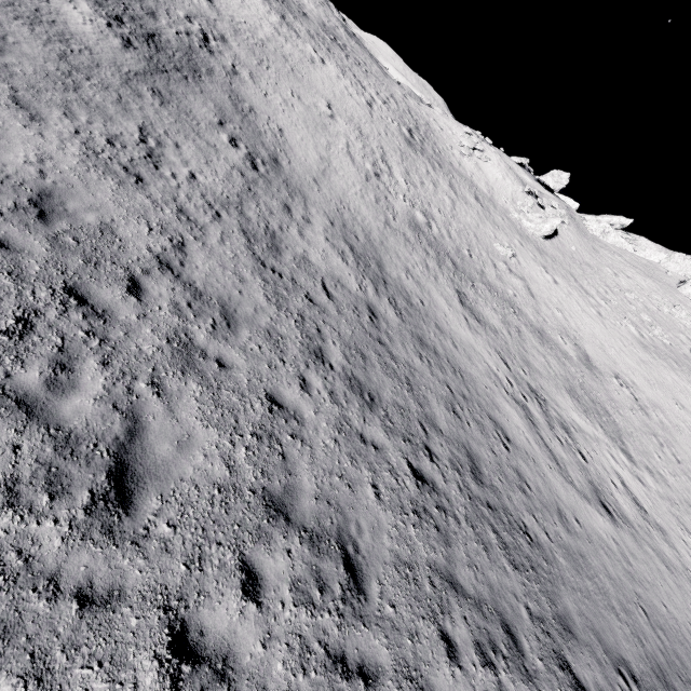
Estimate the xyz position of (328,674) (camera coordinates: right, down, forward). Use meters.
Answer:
(-0.24, 4.76, 5.00)

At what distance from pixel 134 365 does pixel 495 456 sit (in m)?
10.8

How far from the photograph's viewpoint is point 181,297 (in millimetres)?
7676

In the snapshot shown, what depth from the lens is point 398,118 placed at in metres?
31.1

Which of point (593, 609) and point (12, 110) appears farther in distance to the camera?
point (593, 609)

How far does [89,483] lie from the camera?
4707 millimetres

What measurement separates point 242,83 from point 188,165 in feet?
29.1

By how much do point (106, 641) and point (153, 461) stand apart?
213 centimetres

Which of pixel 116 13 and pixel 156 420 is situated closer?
pixel 156 420

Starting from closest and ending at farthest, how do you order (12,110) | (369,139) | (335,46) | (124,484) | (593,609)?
(124,484), (12,110), (593,609), (369,139), (335,46)

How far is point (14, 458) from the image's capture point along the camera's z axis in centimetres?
441

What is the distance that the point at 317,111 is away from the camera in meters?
20.9

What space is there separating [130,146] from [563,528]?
1752 cm

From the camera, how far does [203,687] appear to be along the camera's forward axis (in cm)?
416

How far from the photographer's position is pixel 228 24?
1911 cm

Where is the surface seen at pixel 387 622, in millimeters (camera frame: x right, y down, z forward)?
(718, 4781, 5965)

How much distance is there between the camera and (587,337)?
25484mm

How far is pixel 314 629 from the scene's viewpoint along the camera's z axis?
17.2 ft

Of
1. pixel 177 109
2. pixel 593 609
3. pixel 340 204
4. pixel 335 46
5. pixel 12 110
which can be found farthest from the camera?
pixel 335 46

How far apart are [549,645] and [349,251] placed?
13243mm

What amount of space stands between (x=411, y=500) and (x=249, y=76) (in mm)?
20590

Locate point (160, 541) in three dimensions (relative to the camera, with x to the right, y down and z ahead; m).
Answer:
(-2.56, 2.71, 4.79)

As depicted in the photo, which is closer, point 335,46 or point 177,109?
point 177,109
